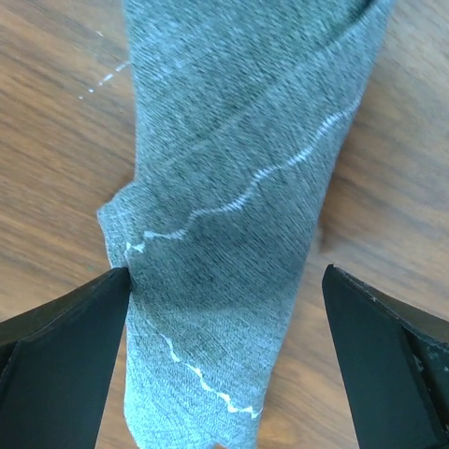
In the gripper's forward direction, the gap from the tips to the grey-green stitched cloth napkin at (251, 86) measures 1 centimeter.
